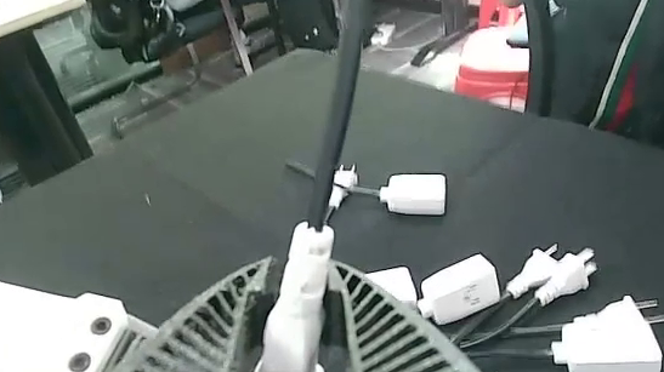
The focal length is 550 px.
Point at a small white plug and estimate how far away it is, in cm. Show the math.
Pixel: (572, 274)
Edge pixels: (559, 262), (572, 293)
Size in the image = √((572 - 559)² + (293 - 262)²) = 34 px
Actual size ≈ 2.1 cm
Distance from the camera = focal length × actual size / size in the image = 550 × 2.1 / 34 = 34.0 cm
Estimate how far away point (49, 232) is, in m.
0.528
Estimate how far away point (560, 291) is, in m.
0.363
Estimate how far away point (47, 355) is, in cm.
13.5
